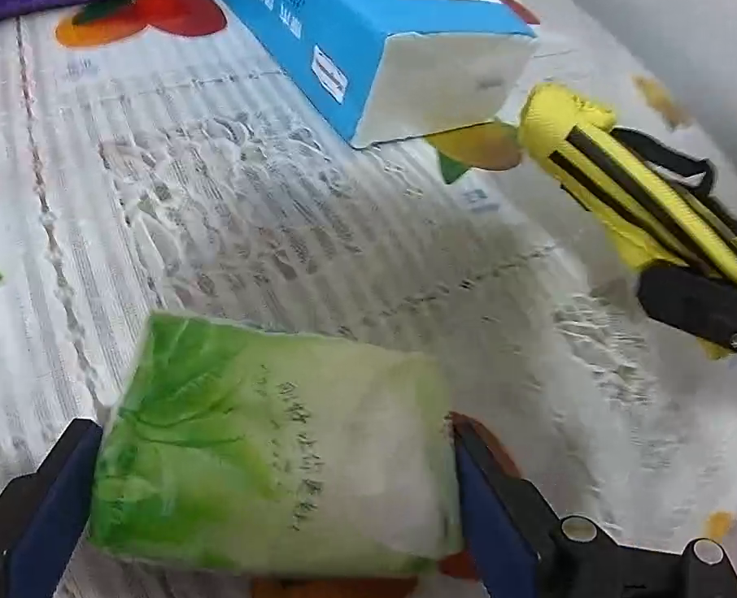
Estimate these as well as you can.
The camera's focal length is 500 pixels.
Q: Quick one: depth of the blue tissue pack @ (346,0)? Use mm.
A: 147 millimetres
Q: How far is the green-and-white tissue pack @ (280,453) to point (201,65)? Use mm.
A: 172 millimetres
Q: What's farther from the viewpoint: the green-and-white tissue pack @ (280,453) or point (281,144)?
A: point (281,144)
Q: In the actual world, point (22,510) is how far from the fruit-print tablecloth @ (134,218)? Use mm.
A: 103 millimetres
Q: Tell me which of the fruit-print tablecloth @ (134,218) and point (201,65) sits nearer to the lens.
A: the fruit-print tablecloth @ (134,218)
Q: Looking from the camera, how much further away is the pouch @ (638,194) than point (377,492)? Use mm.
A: 30 millimetres
